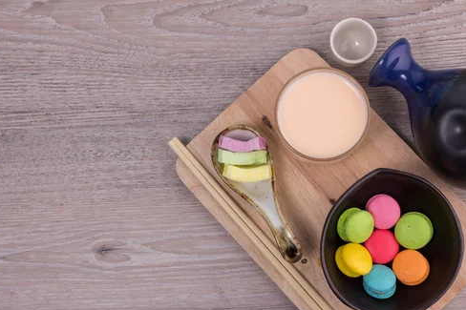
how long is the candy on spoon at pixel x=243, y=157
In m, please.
Looks like 0.037 m.

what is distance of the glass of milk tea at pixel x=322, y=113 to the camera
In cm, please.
I'd estimate 57.2 cm.

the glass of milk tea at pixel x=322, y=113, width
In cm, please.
About 6.9 cm across.

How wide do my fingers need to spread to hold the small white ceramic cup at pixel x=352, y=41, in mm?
Looks like 39 mm.

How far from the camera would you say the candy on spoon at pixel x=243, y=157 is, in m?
Around 0.574 m.

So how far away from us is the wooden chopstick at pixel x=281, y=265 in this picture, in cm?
The wooden chopstick at pixel x=281, y=265 sits about 57.1 cm away.

